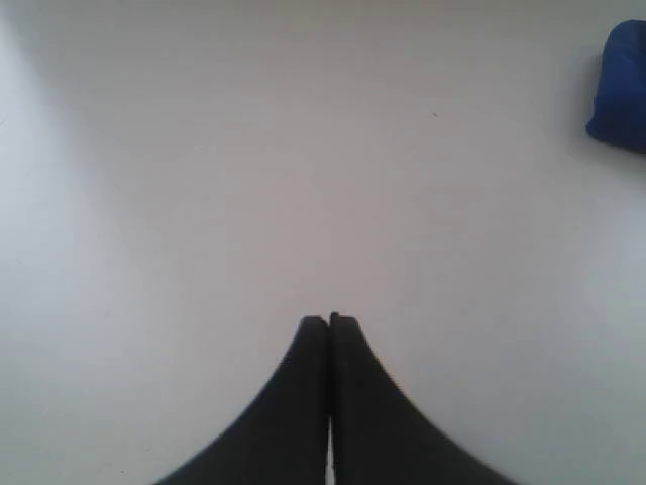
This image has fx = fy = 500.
| the towel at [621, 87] from gripper fingertips | 33 cm. |
